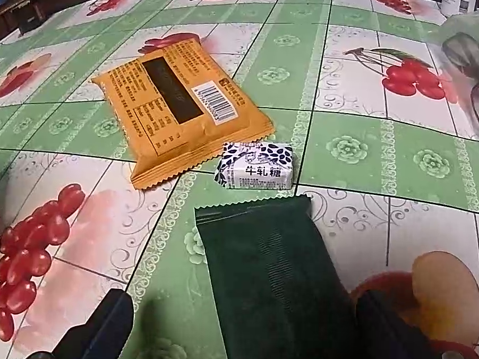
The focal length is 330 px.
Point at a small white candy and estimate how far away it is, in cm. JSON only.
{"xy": [257, 171], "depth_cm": 14.9}
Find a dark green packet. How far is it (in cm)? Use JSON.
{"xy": [276, 307], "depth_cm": 11.2}
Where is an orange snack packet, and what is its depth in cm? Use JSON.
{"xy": [180, 110], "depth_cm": 16.9}
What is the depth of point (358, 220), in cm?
14.0
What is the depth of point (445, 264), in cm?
12.2
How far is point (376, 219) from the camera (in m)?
0.139
